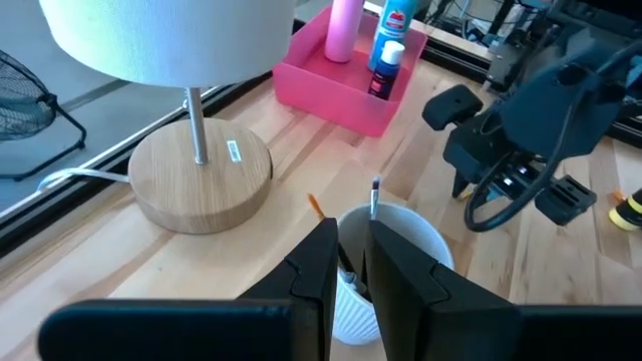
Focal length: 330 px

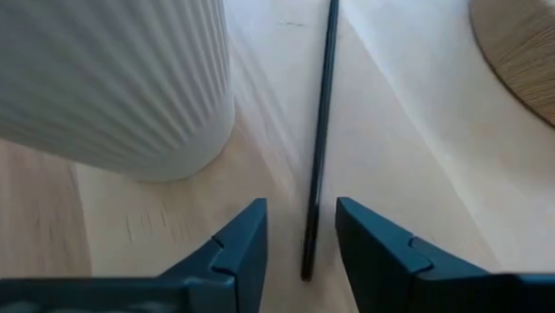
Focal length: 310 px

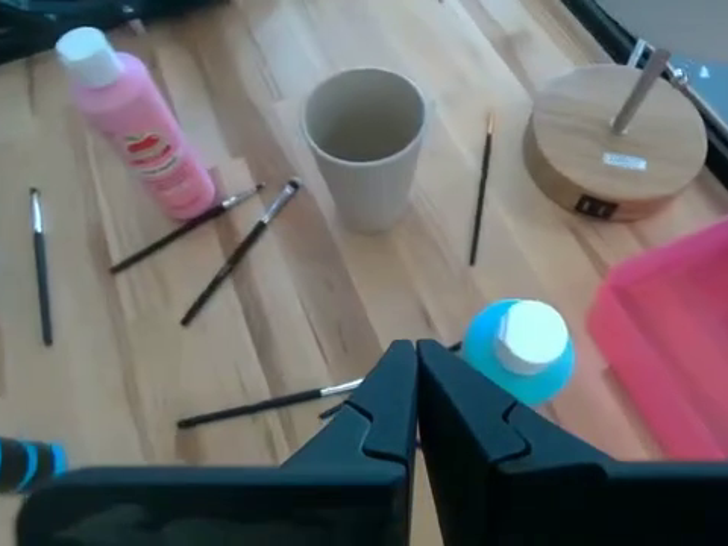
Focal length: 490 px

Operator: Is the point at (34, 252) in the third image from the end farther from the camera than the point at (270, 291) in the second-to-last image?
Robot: Yes.
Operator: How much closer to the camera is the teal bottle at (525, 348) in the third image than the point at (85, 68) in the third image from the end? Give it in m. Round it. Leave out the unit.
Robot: 1.73
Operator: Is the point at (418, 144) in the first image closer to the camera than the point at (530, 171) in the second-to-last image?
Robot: No.
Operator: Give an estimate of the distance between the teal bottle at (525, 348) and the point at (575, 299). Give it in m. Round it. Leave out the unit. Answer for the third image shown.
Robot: 0.20
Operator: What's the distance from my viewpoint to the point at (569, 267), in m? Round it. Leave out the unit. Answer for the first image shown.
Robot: 0.37
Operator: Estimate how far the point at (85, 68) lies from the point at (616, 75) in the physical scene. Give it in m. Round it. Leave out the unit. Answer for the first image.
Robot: 2.45
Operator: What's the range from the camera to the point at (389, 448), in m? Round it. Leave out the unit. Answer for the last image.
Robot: 0.06
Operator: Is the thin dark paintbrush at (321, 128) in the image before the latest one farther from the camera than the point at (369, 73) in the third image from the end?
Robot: No.
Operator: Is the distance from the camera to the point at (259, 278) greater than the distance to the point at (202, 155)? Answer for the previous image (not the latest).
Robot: No.
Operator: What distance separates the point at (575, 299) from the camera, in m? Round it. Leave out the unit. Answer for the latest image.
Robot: 0.37
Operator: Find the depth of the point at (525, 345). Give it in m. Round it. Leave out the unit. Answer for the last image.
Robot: 0.20
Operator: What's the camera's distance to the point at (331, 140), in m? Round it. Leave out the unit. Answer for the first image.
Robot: 0.44
